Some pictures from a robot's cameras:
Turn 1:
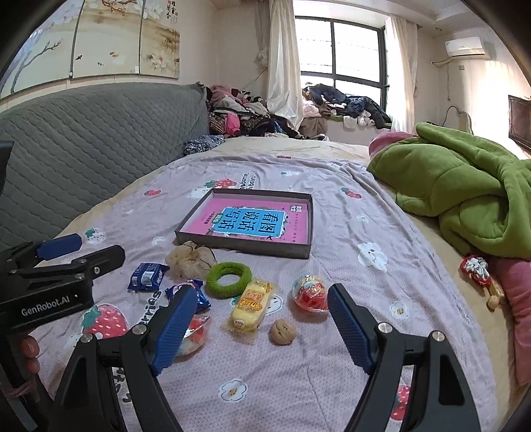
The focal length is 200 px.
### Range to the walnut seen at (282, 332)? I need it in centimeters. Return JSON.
{"result_cm": 23.8}

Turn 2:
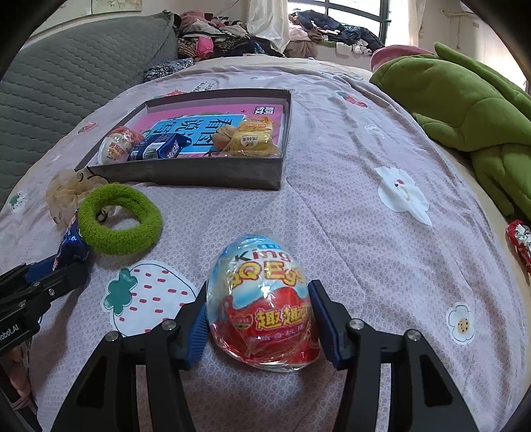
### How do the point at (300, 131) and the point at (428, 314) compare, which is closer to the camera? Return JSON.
{"result": "point at (428, 314)"}

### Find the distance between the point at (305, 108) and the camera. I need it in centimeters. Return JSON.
{"result_cm": 30.7}

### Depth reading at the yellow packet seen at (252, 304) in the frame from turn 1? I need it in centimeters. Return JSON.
{"result_cm": 26.8}

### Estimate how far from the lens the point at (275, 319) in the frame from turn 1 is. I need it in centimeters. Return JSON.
{"result_cm": 25.8}

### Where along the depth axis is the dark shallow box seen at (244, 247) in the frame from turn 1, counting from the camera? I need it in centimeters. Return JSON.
{"result_cm": 41.4}

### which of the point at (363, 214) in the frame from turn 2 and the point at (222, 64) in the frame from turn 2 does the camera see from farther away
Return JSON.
{"result": "point at (222, 64) in the frame from turn 2"}

